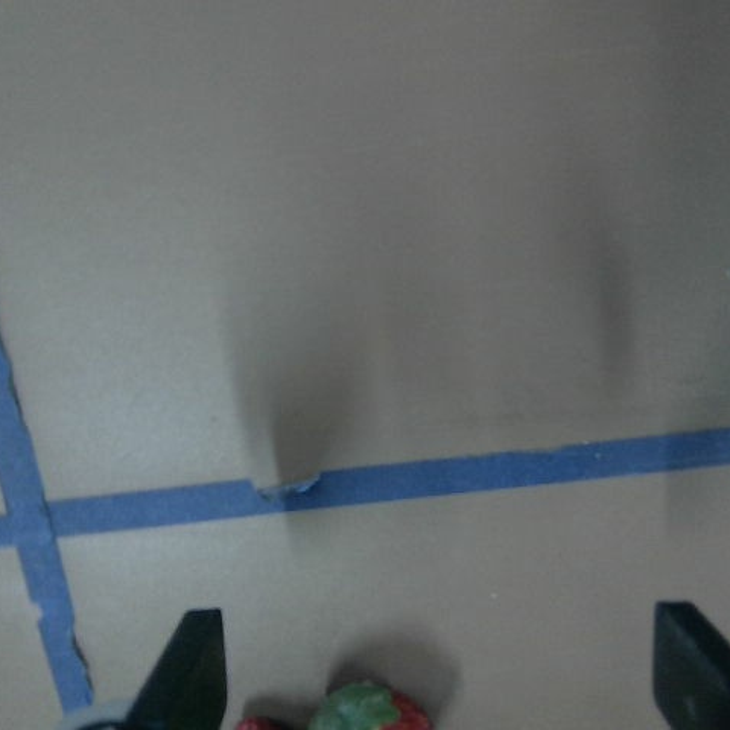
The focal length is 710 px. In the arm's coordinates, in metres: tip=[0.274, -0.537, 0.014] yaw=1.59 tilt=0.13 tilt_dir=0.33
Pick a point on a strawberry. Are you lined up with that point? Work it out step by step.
Strawberry: pixel (364, 706)
Spot straight below the gripper: (427, 581)
Offset right in the picture ≈ -0.016 m
Offset up in the picture ≈ -0.024 m
Picture right, in the arm's axes = (cos(yaw), sin(yaw)) = (cos(1.59), sin(1.59)) = (-0.019, 1.000)
Picture up, in the arm's axes = (-sin(yaw), cos(yaw)) = (-1.000, -0.019)
Move = offset right × picture right + offset up × picture up = -0.016 × (-0.019, 1.000) + (-0.024) × (-1.000, -0.019) = (0.024, -0.016) m
New position = tip + move = (0.274, -0.537) + (0.024, -0.016) = (0.298, -0.553) m
Length of the move = √(0.024² + (-0.016)²) = 0.029 m
Lined up (within 0.02 m)? 0.029 ≥ 0.02, so no
